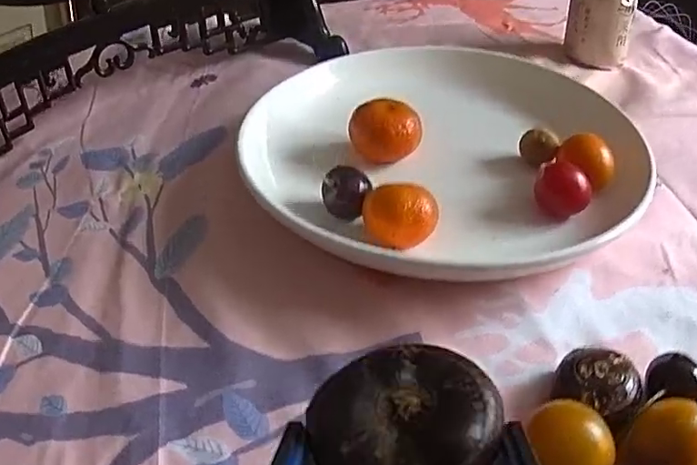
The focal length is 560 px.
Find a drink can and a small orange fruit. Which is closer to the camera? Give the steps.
Drink can: pixel (601, 5), depth ~ 44.3 cm
Small orange fruit: pixel (383, 127), depth ~ 32.6 cm
Depths: 32.6 < 44.3
Closer: small orange fruit
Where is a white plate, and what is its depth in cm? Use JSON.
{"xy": [474, 99], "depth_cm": 40.9}
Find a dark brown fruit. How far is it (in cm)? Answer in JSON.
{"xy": [403, 428], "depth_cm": 11.1}
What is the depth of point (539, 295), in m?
0.277
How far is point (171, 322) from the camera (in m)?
0.263
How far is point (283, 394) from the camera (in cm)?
23.7
